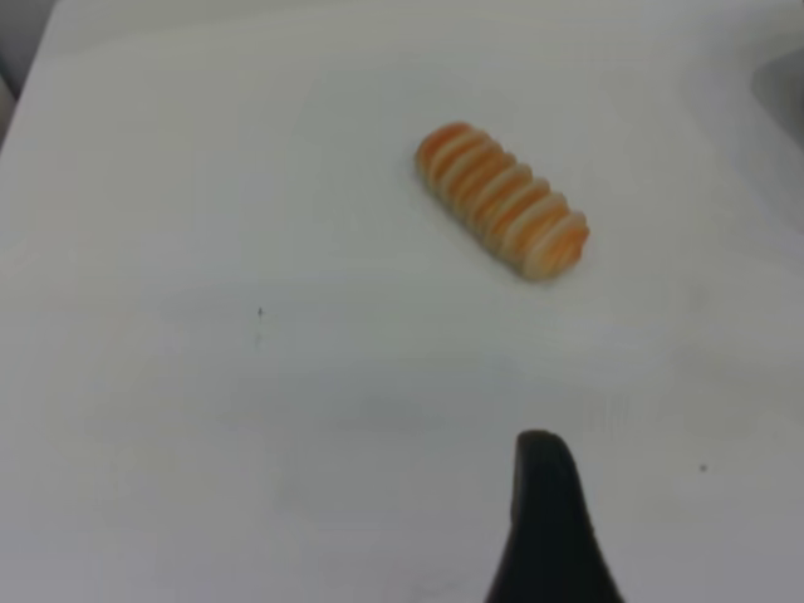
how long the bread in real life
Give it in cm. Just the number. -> 14.3
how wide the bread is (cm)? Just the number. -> 6.2
